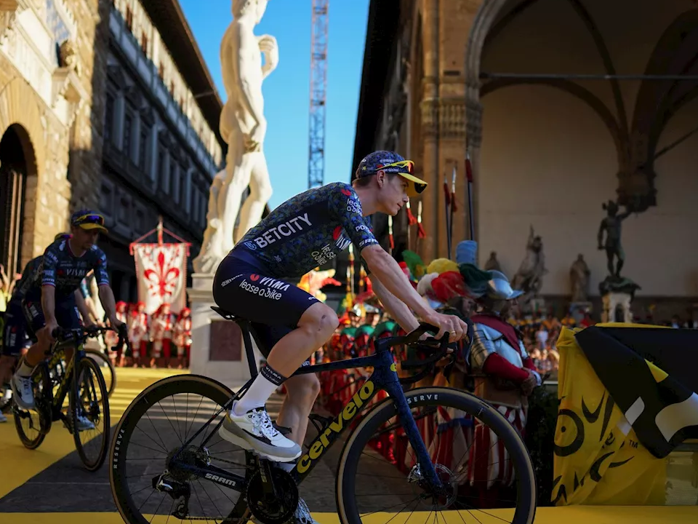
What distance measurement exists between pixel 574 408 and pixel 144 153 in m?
35.2

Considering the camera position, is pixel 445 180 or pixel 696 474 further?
pixel 445 180

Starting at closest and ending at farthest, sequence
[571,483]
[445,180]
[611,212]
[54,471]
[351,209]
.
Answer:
[351,209]
[571,483]
[54,471]
[445,180]
[611,212]

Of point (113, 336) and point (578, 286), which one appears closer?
point (113, 336)

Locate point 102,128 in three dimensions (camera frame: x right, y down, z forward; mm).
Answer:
(-7876, -4246, 23714)

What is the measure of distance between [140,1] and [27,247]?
21.6 metres

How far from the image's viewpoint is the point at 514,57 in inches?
1103

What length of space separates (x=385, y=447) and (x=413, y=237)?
18117 millimetres

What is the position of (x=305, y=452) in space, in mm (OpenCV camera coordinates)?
(-178, 768, 2945)

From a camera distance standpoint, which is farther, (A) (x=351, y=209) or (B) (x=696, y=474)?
(B) (x=696, y=474)

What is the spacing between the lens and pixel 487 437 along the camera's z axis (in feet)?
11.7

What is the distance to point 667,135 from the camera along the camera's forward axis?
28.9m

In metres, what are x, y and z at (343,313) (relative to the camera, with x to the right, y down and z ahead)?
(-0.09, 0.89, 12.69)

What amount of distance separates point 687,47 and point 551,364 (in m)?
15.8

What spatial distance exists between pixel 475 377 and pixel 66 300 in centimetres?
359

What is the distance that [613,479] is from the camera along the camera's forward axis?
423 cm

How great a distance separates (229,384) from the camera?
39.0 feet

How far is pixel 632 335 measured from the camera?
14.3 ft

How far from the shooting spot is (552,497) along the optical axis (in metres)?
4.29

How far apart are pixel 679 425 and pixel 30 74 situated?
17159 mm

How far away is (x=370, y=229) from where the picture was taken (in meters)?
2.95

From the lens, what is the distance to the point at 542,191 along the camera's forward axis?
2845cm

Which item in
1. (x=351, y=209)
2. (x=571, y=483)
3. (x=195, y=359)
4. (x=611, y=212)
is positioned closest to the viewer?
(x=351, y=209)
